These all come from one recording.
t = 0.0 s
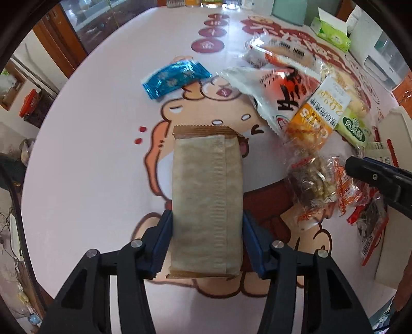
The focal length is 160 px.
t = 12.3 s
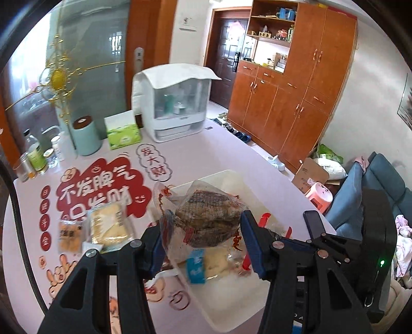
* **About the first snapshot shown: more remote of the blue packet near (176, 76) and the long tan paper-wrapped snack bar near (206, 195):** blue packet
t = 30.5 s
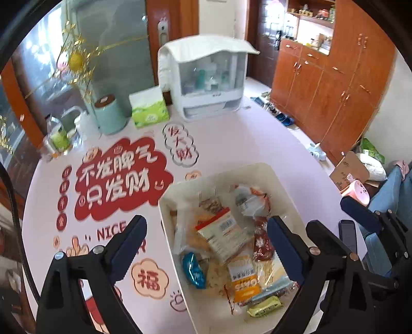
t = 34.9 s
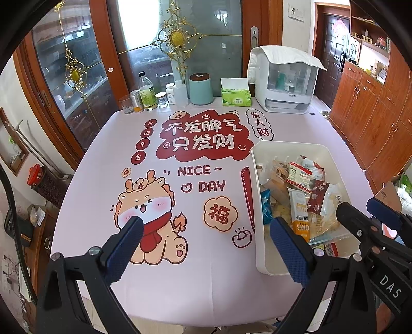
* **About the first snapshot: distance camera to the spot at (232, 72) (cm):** 12.2
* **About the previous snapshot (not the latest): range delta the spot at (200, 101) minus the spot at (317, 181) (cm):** 7.6
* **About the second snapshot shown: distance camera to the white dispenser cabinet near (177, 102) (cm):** 54.8
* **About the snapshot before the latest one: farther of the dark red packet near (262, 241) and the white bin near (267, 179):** white bin
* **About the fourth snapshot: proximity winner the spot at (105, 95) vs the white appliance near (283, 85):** white appliance near (283, 85)
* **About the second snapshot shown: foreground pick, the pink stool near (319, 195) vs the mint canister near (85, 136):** mint canister
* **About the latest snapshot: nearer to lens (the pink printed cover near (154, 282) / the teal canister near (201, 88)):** pink printed cover
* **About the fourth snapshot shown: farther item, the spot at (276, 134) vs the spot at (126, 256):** spot at (276, 134)
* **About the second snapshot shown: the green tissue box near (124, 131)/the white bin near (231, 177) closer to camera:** white bin
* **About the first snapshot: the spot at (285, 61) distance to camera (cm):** 10.1
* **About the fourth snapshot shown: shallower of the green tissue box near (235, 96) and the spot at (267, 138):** spot at (267, 138)
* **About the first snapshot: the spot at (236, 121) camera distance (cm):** 15.6
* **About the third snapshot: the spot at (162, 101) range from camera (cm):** 52.5
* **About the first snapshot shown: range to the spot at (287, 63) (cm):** 10.0
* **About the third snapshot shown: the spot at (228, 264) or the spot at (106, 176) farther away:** spot at (106, 176)
